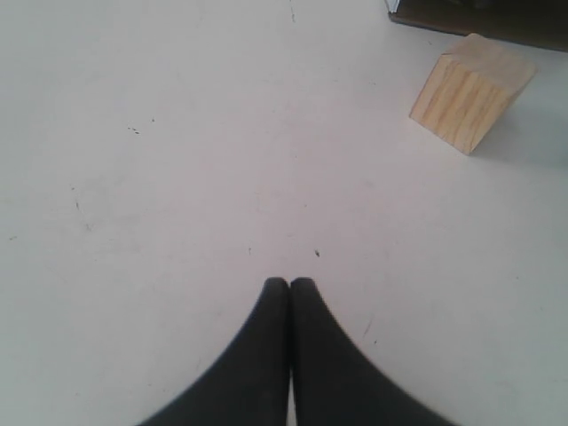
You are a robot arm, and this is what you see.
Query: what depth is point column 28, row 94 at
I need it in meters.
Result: 0.330 m, roughly.
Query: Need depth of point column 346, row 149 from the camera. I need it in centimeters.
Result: 36.4 cm, roughly.
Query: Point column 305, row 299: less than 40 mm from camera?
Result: no
